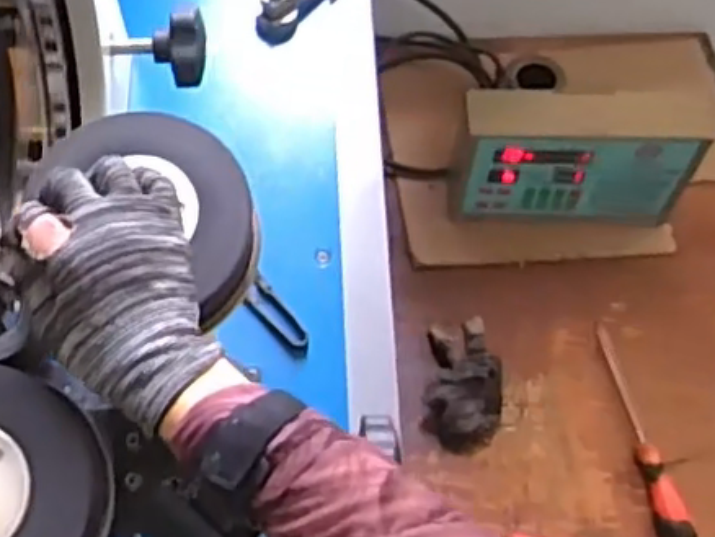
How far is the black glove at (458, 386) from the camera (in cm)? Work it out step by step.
Edges: (465, 321), (465, 455)
True span ≈ 12.8 cm
Span in the image = 455 - 321 = 134 px
Focal length ≈ 950 px
Depth = focal length × true span / span in the image = 950 × 12.8 / 134 = 90.7 cm
